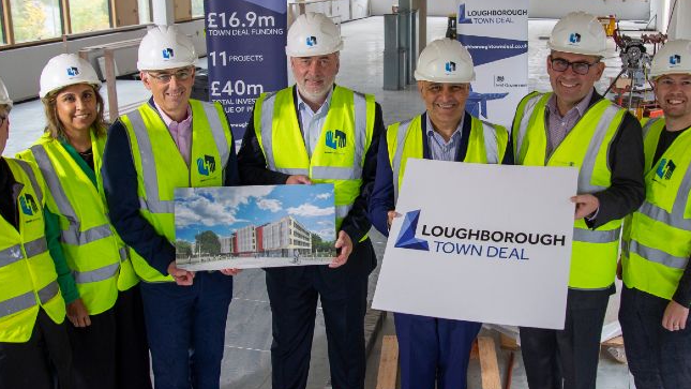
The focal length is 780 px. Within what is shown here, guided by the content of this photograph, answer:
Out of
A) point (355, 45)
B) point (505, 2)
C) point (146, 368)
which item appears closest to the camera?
point (146, 368)

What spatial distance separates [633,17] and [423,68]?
31.4 metres

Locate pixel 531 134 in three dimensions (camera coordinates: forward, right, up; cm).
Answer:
(304, 73, 24)

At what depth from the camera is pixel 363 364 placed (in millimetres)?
3493

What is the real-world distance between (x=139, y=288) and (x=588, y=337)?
1842mm

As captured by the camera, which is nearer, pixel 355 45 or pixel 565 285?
pixel 565 285

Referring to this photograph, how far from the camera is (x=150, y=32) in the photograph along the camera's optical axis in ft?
10.0

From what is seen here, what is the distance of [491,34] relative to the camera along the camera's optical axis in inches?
310

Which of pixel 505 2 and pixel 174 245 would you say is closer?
pixel 174 245

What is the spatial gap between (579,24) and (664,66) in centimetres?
36

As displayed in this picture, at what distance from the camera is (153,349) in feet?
10.5

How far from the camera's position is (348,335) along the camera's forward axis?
11.2 ft

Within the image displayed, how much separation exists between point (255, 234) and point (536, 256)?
107 centimetres

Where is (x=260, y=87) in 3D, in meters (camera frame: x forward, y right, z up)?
(6.88, -0.73, 0.93)

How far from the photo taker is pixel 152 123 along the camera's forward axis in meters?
3.06

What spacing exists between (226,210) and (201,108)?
0.45m

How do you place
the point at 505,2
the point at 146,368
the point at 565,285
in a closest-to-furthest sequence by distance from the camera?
the point at 565,285 < the point at 146,368 < the point at 505,2

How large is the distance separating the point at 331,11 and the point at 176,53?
27948 millimetres

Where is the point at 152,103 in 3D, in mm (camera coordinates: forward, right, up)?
(3146, -762, 359)

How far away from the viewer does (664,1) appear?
79.1ft

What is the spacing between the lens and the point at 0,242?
2.57 metres

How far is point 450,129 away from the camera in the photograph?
3.04m
